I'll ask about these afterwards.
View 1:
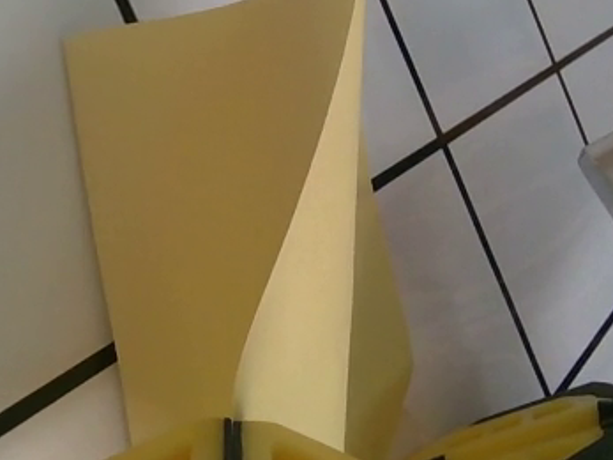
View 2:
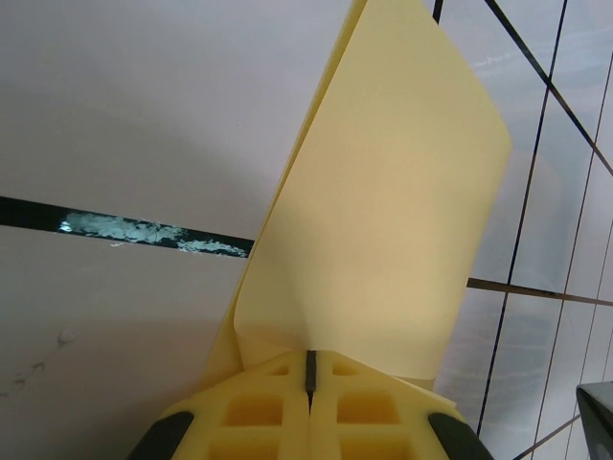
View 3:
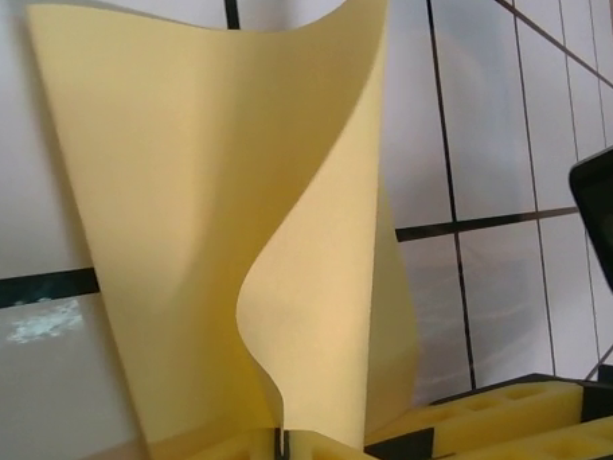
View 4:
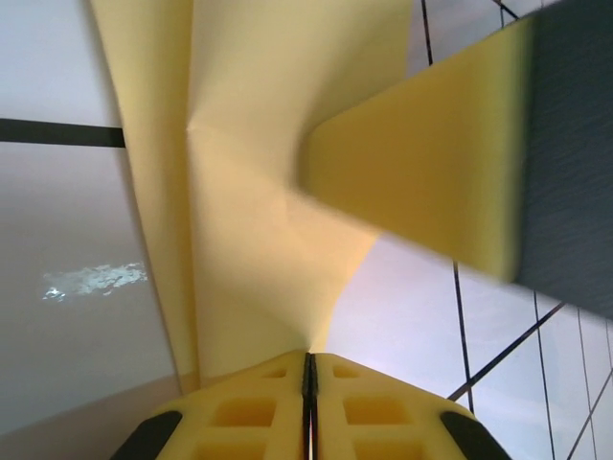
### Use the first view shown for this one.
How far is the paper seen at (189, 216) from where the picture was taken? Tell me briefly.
In camera coordinates, the paper seen at (189, 216) has a depth of 0.145 meters.

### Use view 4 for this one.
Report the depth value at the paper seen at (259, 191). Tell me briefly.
The paper seen at (259, 191) lies at roughly 0.086 meters from the camera.

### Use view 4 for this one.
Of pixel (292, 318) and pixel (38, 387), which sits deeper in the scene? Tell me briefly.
For pixel (292, 318) versus pixel (38, 387), the deeper object is pixel (292, 318).

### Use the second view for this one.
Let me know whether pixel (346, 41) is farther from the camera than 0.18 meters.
No

